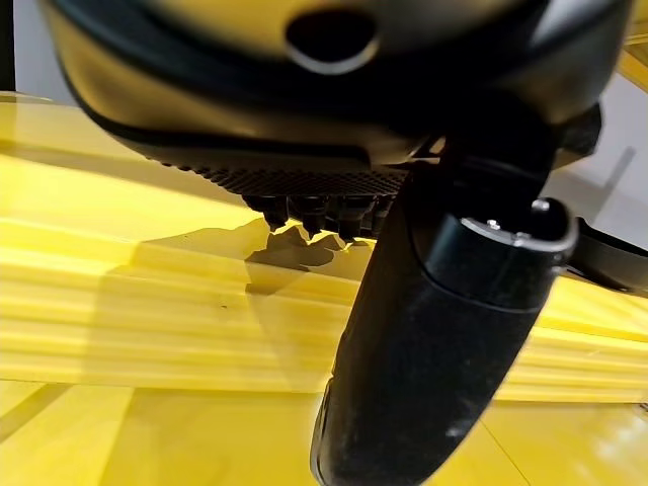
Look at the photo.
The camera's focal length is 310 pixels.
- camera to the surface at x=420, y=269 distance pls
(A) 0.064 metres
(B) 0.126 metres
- A
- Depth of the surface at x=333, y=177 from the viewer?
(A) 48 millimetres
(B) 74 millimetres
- B
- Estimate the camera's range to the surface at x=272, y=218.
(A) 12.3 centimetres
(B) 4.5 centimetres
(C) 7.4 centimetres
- A
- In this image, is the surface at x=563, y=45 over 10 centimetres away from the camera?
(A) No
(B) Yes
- A
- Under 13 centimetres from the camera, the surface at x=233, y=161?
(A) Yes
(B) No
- A
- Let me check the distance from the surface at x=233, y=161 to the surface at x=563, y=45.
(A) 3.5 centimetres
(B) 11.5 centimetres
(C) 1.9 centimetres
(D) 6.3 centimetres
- D
